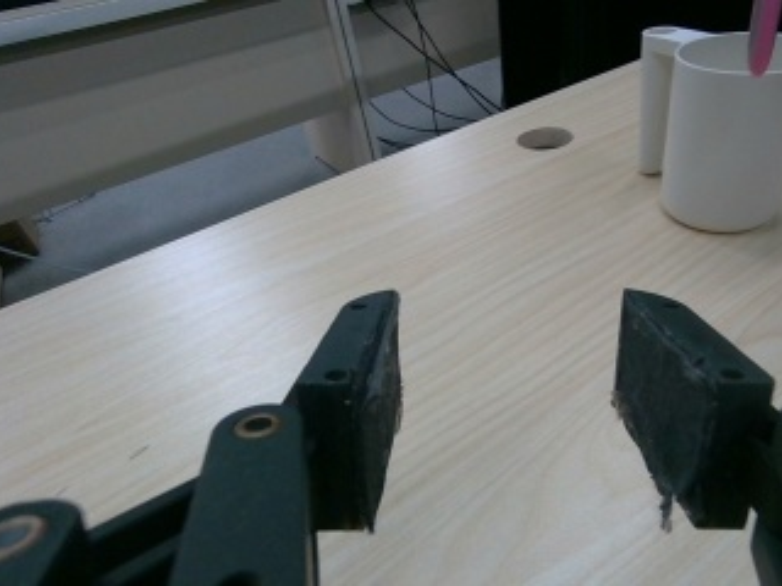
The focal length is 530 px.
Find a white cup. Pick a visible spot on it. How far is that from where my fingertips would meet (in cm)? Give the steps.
Where the fingertips would meet: pixel (511, 328), depth ≈ 11.4 cm
White cup: pixel (724, 115), depth ≈ 27.7 cm
Forward = object depth − fingertip depth = 27.7 − 11.4 = 16.3 cm
Right of the fingertips ≈ 12.6 cm
Down from the fingertips ≈ -10.1 cm
Straight-line distance = √(forward² + right² + down²) = √(16.3² + 12.6² + (-10.1)²) = 22.9 cm
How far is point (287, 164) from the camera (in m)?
2.081
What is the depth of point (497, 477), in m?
0.215
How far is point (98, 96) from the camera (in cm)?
114.9
